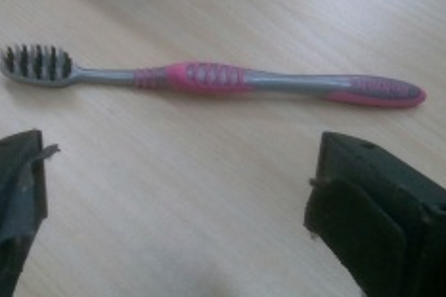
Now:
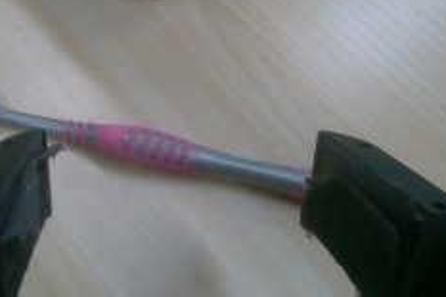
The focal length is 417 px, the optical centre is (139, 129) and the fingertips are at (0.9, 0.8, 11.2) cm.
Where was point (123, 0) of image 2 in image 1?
out of view
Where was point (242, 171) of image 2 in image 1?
[288, 84]
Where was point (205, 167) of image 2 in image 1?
[258, 86]
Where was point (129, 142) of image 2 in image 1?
[193, 75]
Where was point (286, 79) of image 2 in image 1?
[301, 16]
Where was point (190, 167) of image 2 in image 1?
[246, 87]
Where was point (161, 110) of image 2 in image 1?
[209, 54]
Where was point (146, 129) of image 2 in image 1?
[204, 62]
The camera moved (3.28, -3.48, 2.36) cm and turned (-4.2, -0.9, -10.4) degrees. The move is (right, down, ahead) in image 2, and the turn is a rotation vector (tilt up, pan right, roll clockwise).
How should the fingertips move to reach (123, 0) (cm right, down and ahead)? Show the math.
Match in image 1: out of view, so can't triangulate
Depth by eye ≈ 18.8 cm
Right of the camera = (x - centre x) * depth / focal length = (123 - 139) * 18.8 / 417 = -0.7 cm
Down from the camera = (y - centre y) * depth / focal length = (0 - 129) * 18.8 / 417 = -5.8 cm
Offset = (right, down, depth) - fingertips = (-0.7, -5.8, 18.8) - (0.9, 0.8, 11.2) = (-1.6, -6.6, 7.6) cm
Would the fingertips close on that exact spot? no
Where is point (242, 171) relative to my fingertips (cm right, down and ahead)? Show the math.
Match in image 1: (288, 84)
Lens distortion: small
With the camera's turn undone = (288, 84) rotated by (4.2, 0.9, 10.4) degrees = (305, 81)
Shift in y = 81 - 171 = -90 px
Pixels from centre = 81 - 129 = -48 px
Depth = (focal length * move down - pixels from centre * move ahead) / shift = (417 * (-3.48) - (-48) * 2.36) / (-90) = (-1451.16 - (-113.28)) / (-90) = -1337.88 / (-90) = 14.9 cm
Right of the camera = (x - centre x) * depth / focal length = (242 - 139) * 14.9 / 417 = 3.7 cm
Down from the camera = (y - centre y) * depth / focal length = (171 - 129) * 14.9 / 417 = 1.5 cm
Offset = (right, down, depth) - fingertips = (3.7, 1.5, 14.9) - (0.9, 0.8, 11.2) = (2.8, 0.7, 3.7) cm
Would the fingertips close on that exact spot? no
